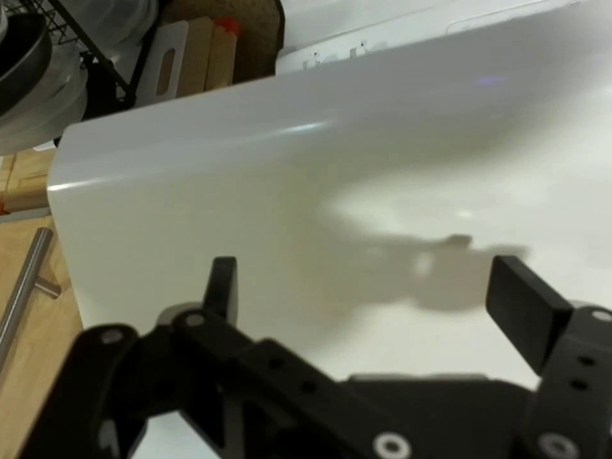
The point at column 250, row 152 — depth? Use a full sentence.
In this image, the depth of the point at column 250, row 152 is roughly 187 mm.

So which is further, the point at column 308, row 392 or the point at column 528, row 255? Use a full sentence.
Out of the point at column 308, row 392 and the point at column 528, row 255, the one further from the camera is the point at column 528, row 255.

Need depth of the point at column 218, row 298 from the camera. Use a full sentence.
The point at column 218, row 298 sits 127 mm from the camera.

